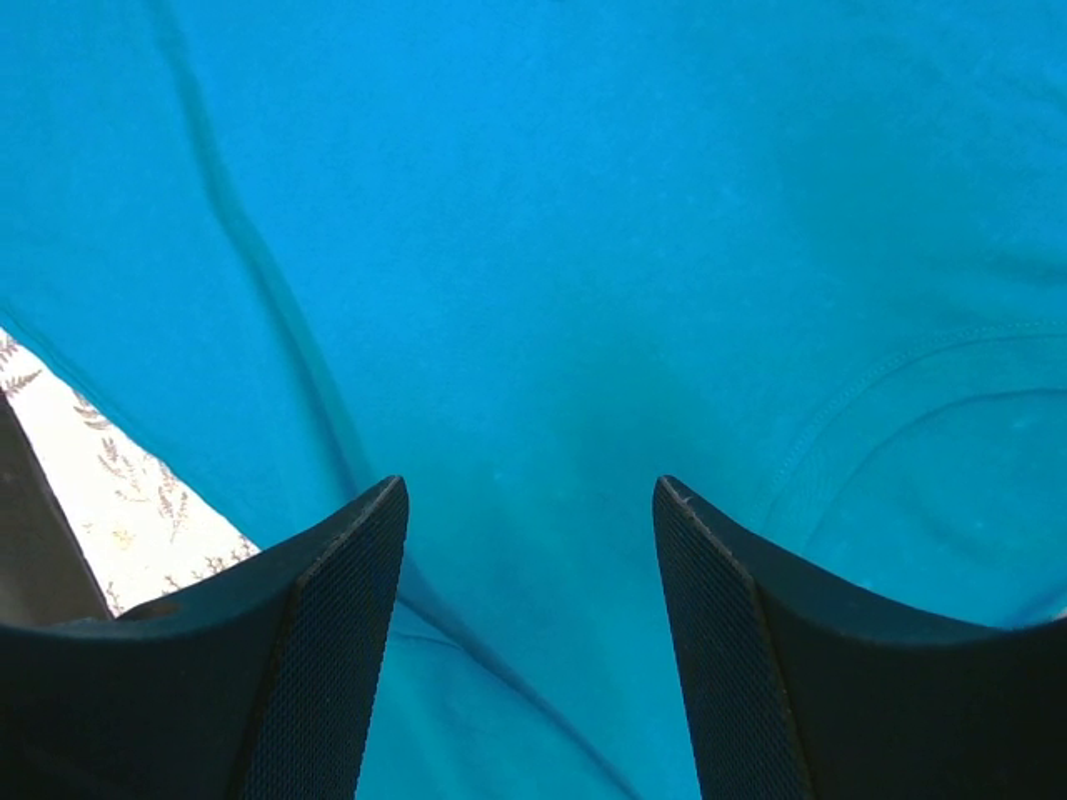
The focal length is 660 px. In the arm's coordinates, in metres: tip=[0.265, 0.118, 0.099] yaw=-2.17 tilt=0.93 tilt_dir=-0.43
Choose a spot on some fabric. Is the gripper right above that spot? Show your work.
Fabric: pixel (527, 257)
Where the gripper would land: (586, 469)
Gap right in the image: about -0.021 m
Gap up in the image: about 0.077 m
Image right, in the arm's axes = (cos(yaw), sin(yaw)) = (cos(-2.17), sin(-2.17)) = (-0.564, -0.826)
Image up, in the arm's axes = (-sin(yaw), cos(yaw)) = (0.826, -0.564)
Move = gap right * image right + gap up * image up = -0.021 * (-0.564, -0.826) + 0.077 * (0.826, -0.564) = (0.075, -0.026) m
New position = tip + move = (0.265, 0.118) + (0.075, -0.026) = (0.340, 0.092) m
Length of the move = sqrt(0.075^2 + (-0.026)^2) = 0.079 m
Lined up (within 0.02 m)? 0.079 >= 0.02, so no
